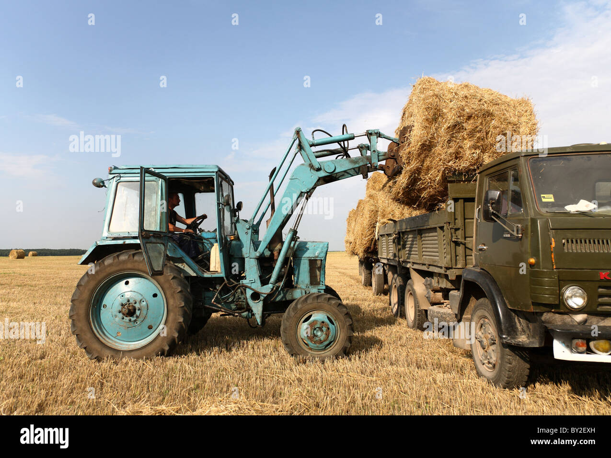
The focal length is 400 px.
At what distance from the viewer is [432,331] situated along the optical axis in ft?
22.9

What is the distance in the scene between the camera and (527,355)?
3996 mm

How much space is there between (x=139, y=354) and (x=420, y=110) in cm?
515

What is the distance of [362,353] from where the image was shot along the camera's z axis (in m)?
5.67

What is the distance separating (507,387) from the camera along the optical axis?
4137 millimetres

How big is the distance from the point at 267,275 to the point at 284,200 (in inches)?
47.6

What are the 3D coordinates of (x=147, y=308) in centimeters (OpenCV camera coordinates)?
(-215, 108, 546)

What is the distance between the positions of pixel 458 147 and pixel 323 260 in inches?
103

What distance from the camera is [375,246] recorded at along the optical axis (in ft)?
42.2

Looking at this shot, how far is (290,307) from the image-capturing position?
18.0 feet

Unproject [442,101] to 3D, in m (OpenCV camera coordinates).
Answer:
(1.93, -1.80, 5.67)

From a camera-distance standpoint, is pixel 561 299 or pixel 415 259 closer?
pixel 561 299

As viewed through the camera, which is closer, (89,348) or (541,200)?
(541,200)

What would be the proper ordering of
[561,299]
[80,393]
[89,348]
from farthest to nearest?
1. [89,348]
2. [80,393]
3. [561,299]

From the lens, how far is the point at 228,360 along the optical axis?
17.7 ft

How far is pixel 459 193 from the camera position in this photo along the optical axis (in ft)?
18.1

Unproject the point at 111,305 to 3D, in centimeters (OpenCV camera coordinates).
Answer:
(-265, 104, 549)

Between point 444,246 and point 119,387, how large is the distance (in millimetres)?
4449

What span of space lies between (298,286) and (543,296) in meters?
3.50

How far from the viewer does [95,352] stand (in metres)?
5.35

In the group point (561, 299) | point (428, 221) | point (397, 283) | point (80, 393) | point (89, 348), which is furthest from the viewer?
point (397, 283)

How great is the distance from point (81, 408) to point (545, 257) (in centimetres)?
453
